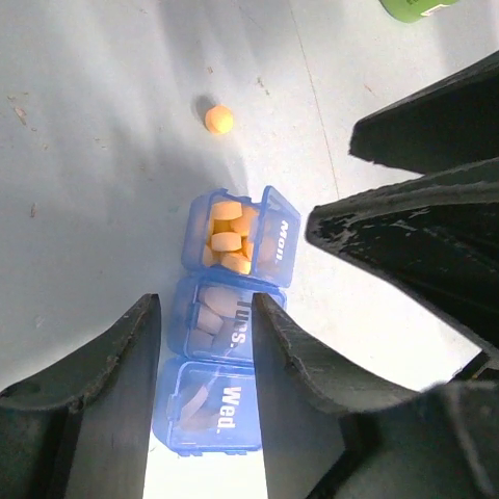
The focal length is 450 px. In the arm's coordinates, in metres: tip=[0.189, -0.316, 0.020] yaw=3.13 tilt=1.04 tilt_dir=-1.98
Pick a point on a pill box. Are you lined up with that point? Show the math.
Pill box: pixel (212, 421)
Where the gripper would land if lowered straight down: (204, 307)
Offset right in the image ≈ -0.001 m
Offset up in the image ≈ -0.036 m
Image right, in the arm's axes = (cos(yaw), sin(yaw)) = (cos(3.13), sin(3.13)) = (-1.000, 0.012)
Image up, in the arm's axes = (-sin(yaw), cos(yaw)) = (-0.012, -1.000)
Move = offset right × image right + offset up × image up = -0.001 × (-1.000, 0.012) + (-0.036) × (-0.012, -1.000) = (0.001, 0.036) m
Goal = tip + move = (0.189, -0.316) + (0.001, 0.036) = (0.190, -0.280) m
Distance to move = √(0.001² + 0.036²) = 0.036 m
Lined up (within 0.02 m)? 0.036 ≥ 0.02, so no
